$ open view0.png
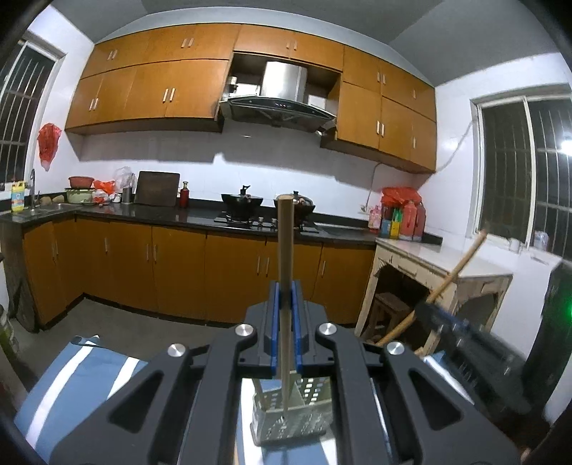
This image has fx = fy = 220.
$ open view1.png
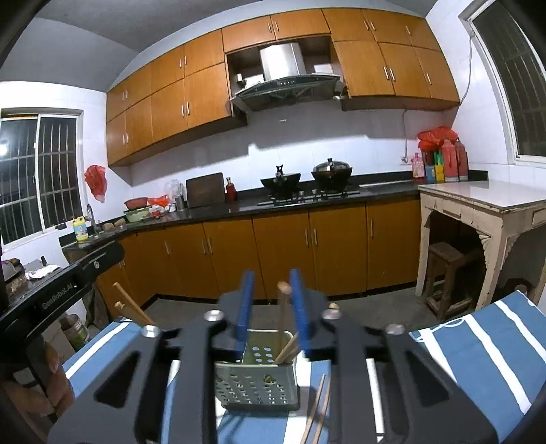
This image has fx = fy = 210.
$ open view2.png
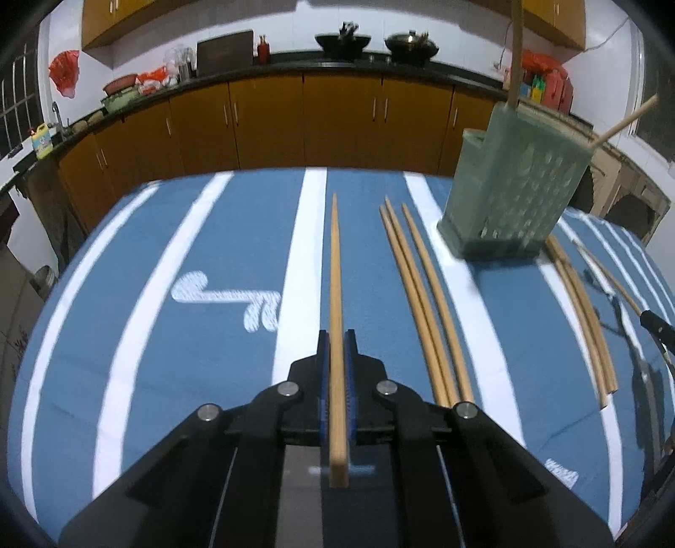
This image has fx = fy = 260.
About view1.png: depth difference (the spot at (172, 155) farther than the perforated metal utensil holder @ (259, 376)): 1.83 meters
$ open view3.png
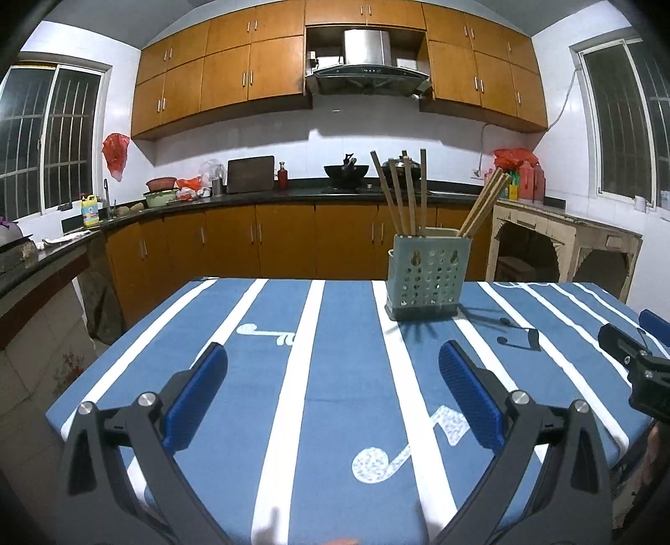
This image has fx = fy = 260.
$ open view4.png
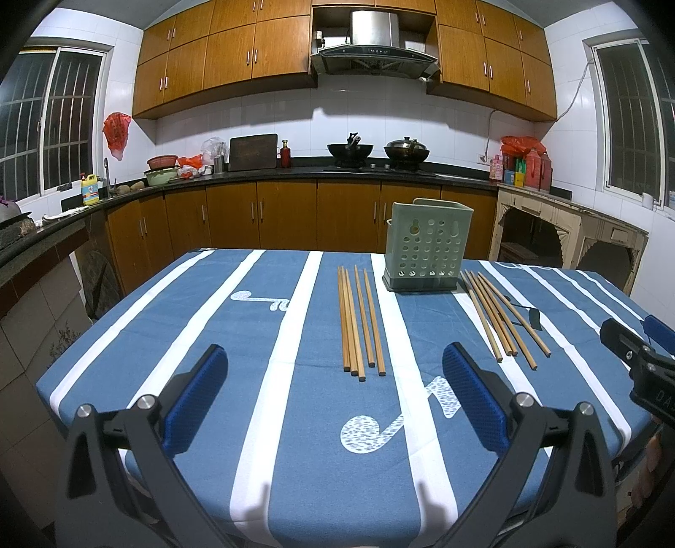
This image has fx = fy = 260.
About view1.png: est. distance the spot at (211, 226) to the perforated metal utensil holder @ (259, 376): 1.36 meters
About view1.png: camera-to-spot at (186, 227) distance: 1.53 meters
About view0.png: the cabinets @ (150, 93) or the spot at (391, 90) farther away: the spot at (391, 90)
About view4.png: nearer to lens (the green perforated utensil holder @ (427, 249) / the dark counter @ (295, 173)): the green perforated utensil holder
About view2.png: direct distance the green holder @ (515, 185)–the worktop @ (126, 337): 0.33 meters
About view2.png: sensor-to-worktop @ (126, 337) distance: 0.15 meters
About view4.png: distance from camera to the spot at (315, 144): 1.88 meters
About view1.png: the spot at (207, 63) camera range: 1.38 meters
